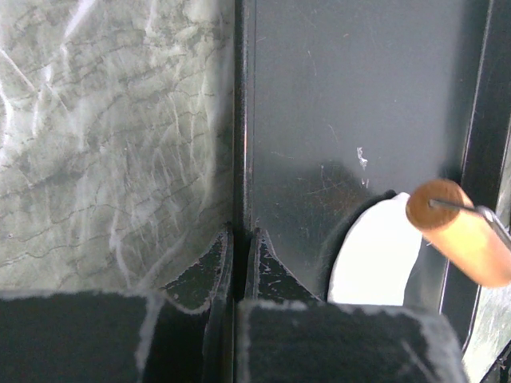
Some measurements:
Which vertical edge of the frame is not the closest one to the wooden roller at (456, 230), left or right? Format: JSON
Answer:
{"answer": "left"}
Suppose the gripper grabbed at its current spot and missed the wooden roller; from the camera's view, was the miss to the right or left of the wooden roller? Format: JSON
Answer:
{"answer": "left"}
